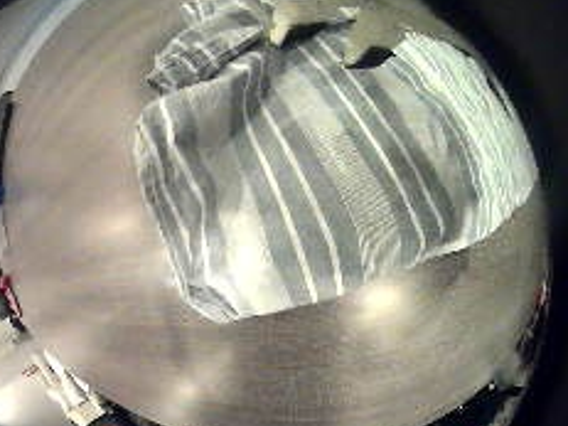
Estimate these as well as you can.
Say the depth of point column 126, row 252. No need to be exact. It's about 0.12 m away.
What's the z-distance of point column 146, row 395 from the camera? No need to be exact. Roughly 0.12 m.
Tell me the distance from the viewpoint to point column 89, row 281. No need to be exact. Depth: 0.12 m.
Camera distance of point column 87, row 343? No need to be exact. Roughly 0.12 m.
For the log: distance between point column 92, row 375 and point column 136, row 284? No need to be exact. It comes to 0.33 m.
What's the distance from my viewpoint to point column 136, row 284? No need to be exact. About 0.12 m.
